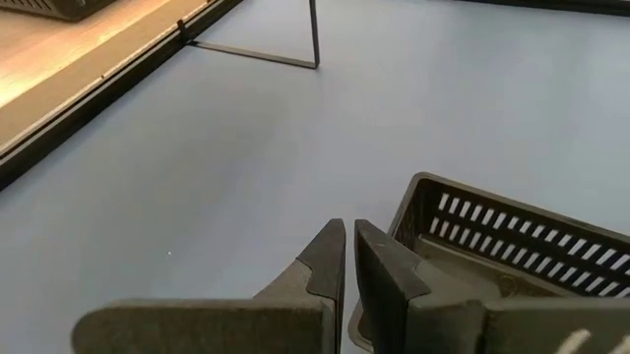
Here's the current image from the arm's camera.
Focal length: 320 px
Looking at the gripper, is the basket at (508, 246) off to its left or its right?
For the basket at (508, 246), it's right.
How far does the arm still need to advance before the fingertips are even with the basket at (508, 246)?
Around 0.084m forward.
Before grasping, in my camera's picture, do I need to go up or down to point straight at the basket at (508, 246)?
Direction: down.
